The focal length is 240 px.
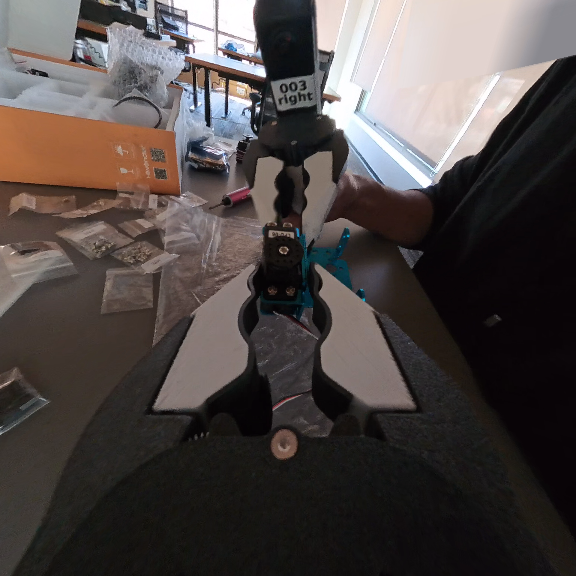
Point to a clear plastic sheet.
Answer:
(193,250)

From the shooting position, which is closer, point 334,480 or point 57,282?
point 334,480

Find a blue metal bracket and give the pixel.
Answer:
(341,274)

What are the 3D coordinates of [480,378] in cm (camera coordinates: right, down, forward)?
(19.8, 9.3, 24.9)

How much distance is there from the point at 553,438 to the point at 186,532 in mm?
275

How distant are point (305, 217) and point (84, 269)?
0.224 metres

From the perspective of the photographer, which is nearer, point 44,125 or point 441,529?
point 441,529

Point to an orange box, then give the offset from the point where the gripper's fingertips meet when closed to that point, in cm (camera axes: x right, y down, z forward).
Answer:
(87,156), offset (-25.2, -15.1, 15.0)

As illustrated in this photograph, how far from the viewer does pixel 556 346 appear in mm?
193

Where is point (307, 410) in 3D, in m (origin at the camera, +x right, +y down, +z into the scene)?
(0.016, 0.097, 0.191)

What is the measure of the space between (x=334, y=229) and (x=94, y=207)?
34.4 cm

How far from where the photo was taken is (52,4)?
0.409 metres

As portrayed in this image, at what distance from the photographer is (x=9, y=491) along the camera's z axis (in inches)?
5.05

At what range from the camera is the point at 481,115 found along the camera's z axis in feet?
6.766

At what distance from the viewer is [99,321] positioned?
0.670 ft

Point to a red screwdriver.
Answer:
(234, 199)

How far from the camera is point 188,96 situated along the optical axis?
3.531m

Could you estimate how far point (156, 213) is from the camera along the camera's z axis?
316 millimetres

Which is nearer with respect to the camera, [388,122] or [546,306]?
[546,306]

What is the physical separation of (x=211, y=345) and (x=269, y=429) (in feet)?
0.419

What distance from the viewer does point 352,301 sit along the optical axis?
0.101 metres
